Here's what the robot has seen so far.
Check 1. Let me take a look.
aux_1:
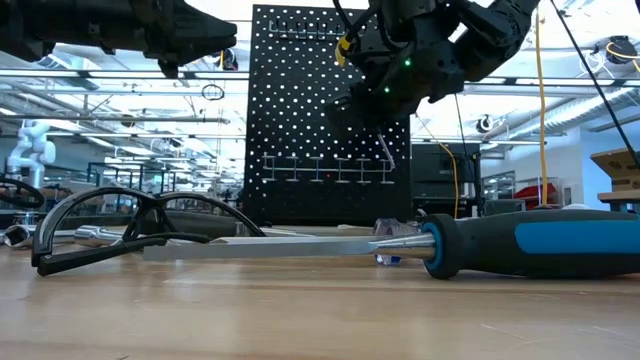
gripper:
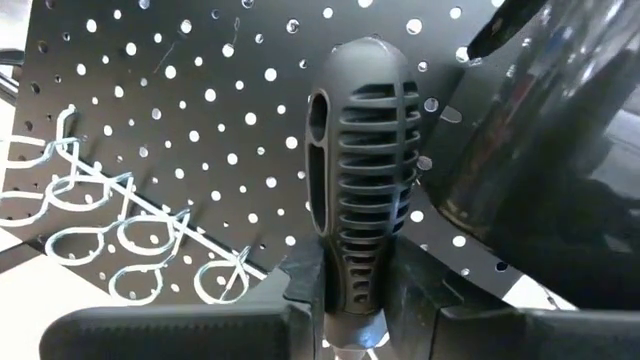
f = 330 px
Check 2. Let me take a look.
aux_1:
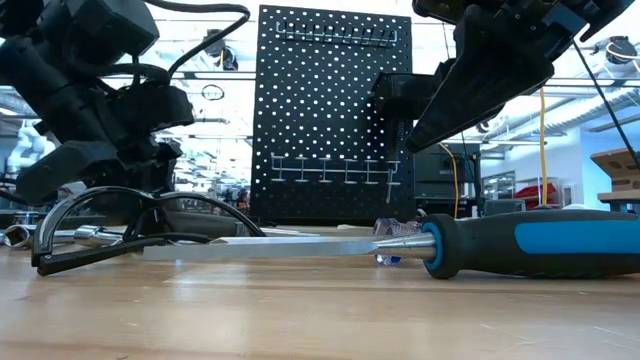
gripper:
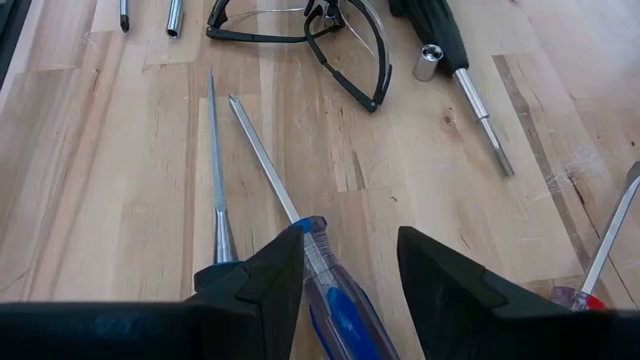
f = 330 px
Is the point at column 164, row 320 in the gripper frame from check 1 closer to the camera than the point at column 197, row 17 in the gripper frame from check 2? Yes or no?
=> yes
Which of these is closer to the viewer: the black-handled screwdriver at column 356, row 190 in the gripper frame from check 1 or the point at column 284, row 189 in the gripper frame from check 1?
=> black-handled screwdriver at column 356, row 190 in the gripper frame from check 1
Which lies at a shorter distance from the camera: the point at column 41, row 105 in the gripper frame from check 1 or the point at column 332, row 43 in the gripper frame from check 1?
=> point at column 332, row 43 in the gripper frame from check 1
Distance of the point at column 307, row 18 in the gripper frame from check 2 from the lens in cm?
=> 24.5
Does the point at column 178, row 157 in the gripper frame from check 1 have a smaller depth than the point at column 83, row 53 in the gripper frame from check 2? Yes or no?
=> yes
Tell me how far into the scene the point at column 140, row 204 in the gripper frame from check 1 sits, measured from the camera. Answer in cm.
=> 21.3
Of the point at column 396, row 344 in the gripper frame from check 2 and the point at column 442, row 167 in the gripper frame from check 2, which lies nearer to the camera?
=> point at column 396, row 344 in the gripper frame from check 2
